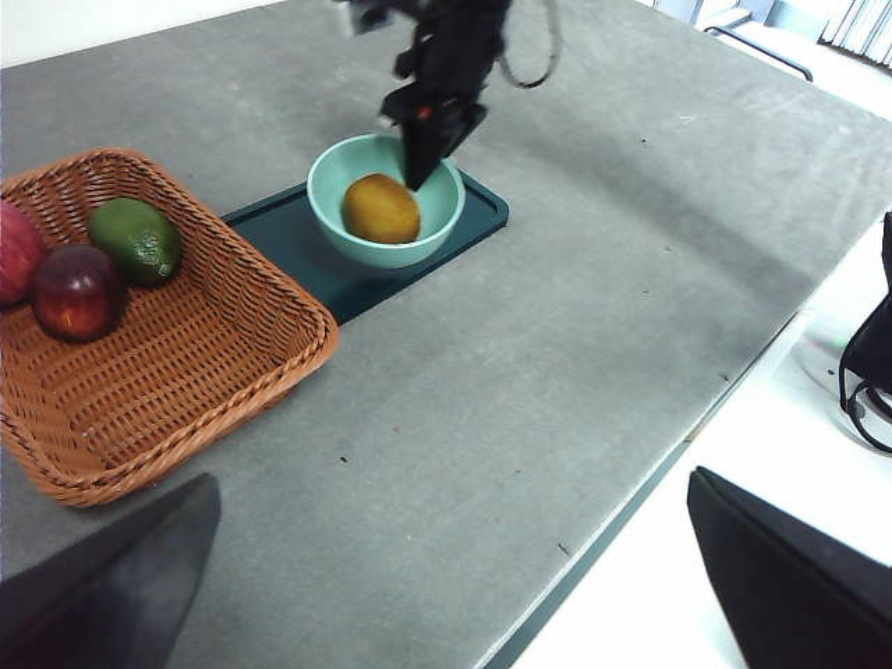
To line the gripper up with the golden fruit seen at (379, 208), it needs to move 65 millimetres to the left.
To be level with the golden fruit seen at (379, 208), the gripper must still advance 431 millimetres.
